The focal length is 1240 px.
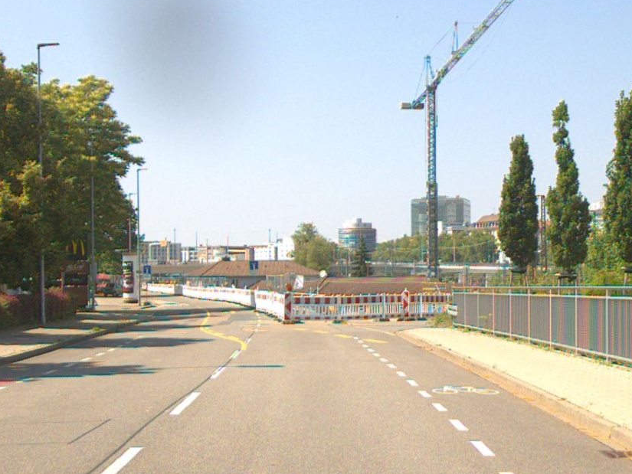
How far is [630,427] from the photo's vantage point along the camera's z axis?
1249cm

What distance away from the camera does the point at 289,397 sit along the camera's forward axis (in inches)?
671

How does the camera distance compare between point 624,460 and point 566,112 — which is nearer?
point 624,460

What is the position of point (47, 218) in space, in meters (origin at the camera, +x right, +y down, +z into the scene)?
(-10.34, -0.65, 48.59)

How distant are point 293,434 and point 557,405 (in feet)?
14.8

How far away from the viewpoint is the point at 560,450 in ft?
37.9

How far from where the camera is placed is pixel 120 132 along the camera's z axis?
77738 millimetres

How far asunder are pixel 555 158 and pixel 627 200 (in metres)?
7.39

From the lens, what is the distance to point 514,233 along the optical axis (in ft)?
134

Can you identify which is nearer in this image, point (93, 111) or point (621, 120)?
point (621, 120)

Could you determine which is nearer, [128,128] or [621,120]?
[621,120]

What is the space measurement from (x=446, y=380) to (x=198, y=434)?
790cm

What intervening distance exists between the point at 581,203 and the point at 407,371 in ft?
43.4

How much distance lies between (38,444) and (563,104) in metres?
24.4

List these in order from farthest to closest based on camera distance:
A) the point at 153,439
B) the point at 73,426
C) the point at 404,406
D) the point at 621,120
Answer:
the point at 621,120, the point at 404,406, the point at 73,426, the point at 153,439

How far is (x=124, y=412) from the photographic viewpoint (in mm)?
15197

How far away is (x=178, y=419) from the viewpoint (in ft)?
46.9

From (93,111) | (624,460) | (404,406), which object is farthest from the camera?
(93,111)

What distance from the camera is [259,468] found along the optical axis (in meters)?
10.3

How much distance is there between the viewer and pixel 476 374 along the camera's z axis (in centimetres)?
2178

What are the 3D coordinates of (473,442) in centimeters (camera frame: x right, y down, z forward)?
(156, 195, 1221)

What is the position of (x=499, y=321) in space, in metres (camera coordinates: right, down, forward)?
(5.00, 2.22, 33.59)

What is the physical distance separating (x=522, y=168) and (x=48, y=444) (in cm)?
3078
